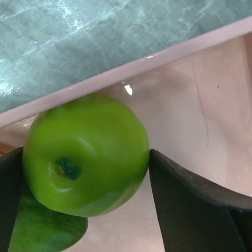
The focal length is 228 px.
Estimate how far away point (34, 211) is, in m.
0.146
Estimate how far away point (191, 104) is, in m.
0.180
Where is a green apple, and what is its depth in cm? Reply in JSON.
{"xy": [86, 152], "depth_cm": 11.1}
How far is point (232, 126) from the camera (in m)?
0.187
